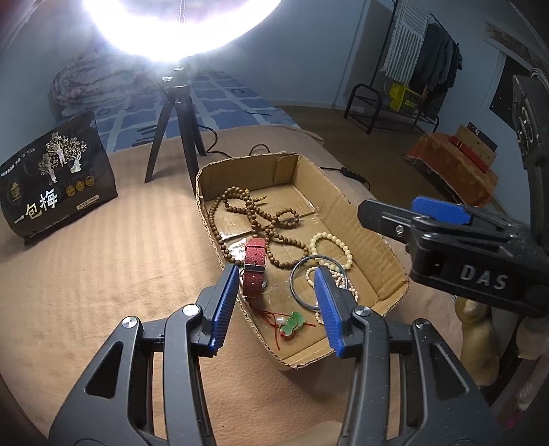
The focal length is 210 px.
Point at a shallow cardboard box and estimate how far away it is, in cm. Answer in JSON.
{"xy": [290, 182], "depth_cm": 36.3}
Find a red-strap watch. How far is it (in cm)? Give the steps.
Location: (256, 249)
Endpoints: (244, 266), (265, 268)
Size in the image = sqrt((265 - 244)**2 + (268 - 266)**2) = 21 px
Physical size ~ 1.9 cm
Depth = focal length * physical size / size in the image = 210 * 1.9 / 21 = 19.0 cm
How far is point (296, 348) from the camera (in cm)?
18.6
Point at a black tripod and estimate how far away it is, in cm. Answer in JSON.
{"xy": [178, 93], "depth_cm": 23.5}
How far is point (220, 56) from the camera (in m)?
1.166
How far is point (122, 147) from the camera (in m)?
0.404
